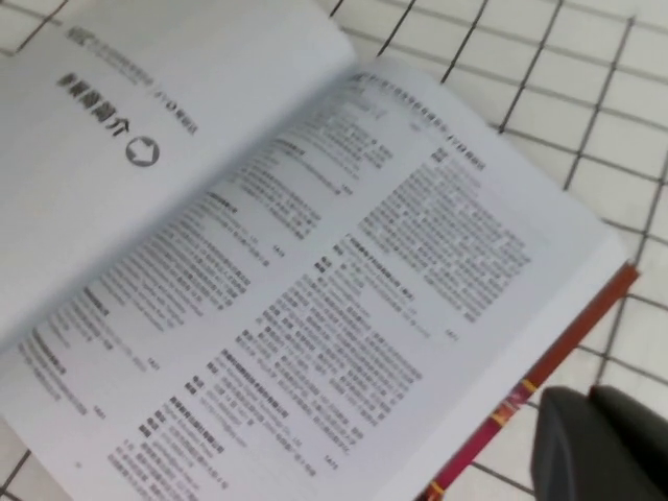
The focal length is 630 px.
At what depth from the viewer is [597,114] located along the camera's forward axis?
1.290ft

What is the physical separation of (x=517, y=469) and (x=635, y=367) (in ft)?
0.26

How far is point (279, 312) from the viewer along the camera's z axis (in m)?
0.32

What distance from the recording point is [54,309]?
1.096 ft

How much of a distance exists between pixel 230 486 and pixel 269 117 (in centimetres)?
21.4

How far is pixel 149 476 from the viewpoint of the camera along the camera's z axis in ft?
0.97

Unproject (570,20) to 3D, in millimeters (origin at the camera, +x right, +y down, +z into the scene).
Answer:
(161, -165, 431)

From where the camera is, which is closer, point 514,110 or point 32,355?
point 32,355

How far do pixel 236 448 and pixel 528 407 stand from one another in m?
0.14

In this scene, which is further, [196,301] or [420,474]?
[196,301]

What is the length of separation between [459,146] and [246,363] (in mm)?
165

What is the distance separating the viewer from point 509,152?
361 millimetres

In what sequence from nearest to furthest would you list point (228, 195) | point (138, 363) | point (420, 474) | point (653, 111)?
point (420, 474) → point (138, 363) → point (228, 195) → point (653, 111)

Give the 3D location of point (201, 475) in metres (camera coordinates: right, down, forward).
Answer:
(-0.060, 0.098, 0.295)

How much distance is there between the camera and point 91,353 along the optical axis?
0.32m

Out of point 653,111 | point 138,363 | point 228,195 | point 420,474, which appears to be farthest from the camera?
point 653,111

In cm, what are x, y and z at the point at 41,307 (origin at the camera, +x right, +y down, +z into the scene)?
(-15.2, 2.3, 33.3)

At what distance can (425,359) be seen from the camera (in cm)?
31.2

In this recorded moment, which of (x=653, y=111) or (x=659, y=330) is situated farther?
(x=653, y=111)

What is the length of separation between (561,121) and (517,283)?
124mm

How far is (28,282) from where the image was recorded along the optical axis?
335 millimetres

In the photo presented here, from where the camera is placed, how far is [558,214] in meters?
0.35

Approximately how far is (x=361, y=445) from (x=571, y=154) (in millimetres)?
214
